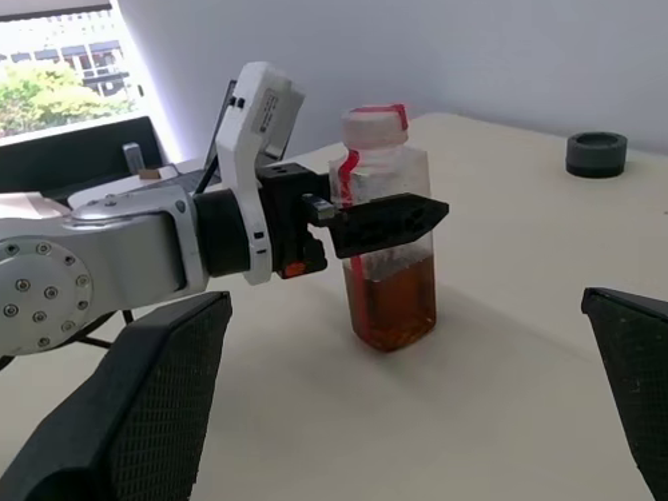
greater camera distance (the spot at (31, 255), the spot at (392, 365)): the spot at (392, 365)
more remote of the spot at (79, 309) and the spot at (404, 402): the spot at (404, 402)
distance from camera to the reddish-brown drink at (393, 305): 14 inches
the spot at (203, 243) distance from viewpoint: 12 inches
